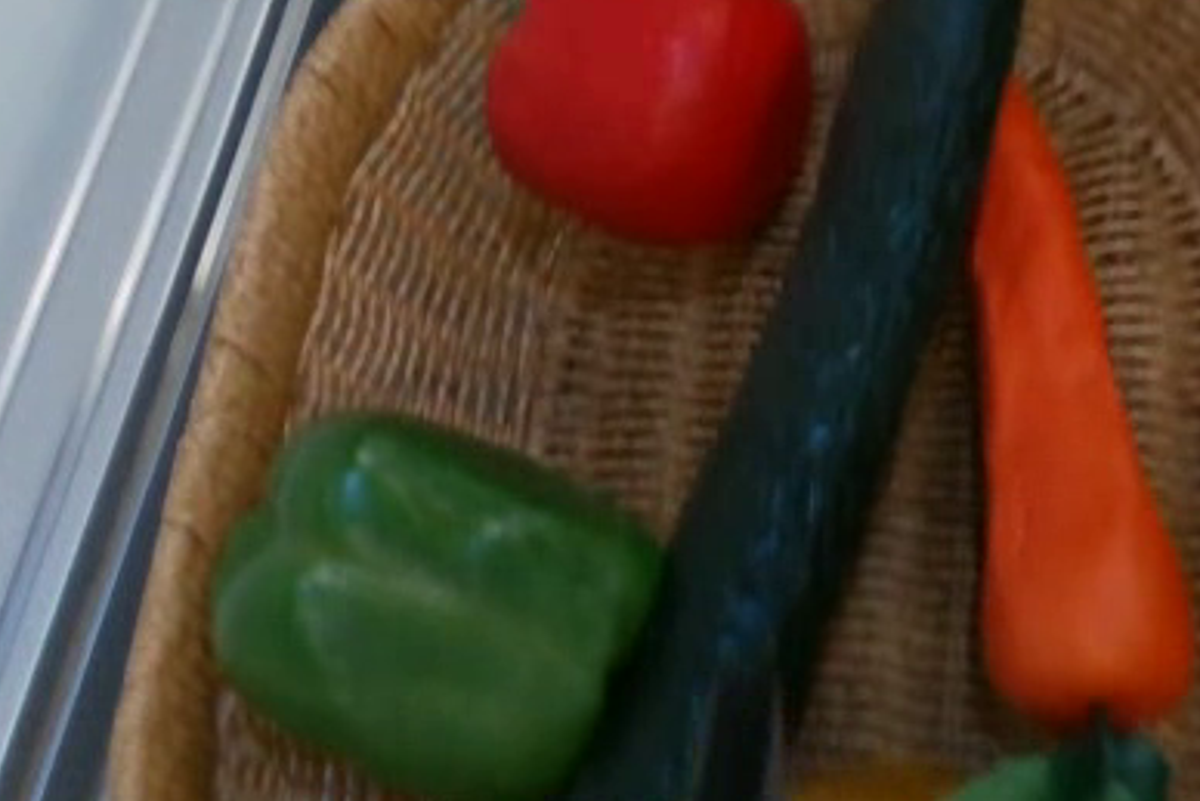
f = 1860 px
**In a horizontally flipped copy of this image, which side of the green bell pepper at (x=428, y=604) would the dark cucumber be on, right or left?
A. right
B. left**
B

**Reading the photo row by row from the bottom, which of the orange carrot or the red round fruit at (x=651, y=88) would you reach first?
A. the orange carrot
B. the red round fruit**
A

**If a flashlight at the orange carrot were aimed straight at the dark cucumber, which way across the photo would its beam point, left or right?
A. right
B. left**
B

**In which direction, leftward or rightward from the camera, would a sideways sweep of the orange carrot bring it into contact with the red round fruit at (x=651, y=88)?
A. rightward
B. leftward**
B

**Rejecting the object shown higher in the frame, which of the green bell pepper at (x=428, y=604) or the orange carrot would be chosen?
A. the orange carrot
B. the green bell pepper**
B

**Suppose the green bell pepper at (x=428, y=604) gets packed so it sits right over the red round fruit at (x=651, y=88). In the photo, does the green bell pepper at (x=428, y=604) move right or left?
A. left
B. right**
B

